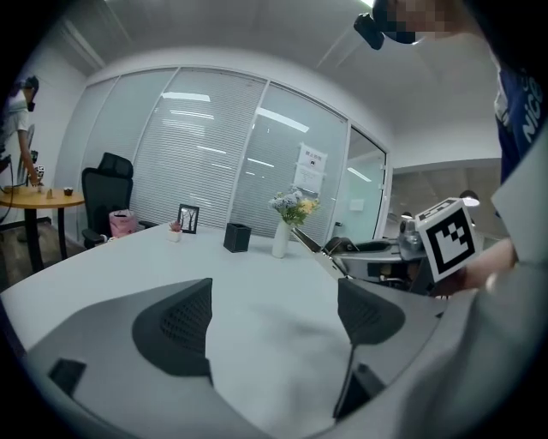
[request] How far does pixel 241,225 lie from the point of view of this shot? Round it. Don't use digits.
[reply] sixty-two centimetres
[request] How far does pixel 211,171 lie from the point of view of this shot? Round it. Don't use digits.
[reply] one hundred three centimetres
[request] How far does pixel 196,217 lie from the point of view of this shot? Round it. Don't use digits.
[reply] sixty-seven centimetres
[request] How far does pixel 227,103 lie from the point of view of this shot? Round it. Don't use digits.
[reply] ninety-seven centimetres
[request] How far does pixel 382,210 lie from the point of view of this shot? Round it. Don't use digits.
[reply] one hundred sixty-five centimetres
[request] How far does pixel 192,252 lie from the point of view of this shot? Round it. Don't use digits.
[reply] forty-four centimetres
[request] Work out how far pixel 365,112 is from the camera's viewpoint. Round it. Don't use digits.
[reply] one hundred thirty-nine centimetres
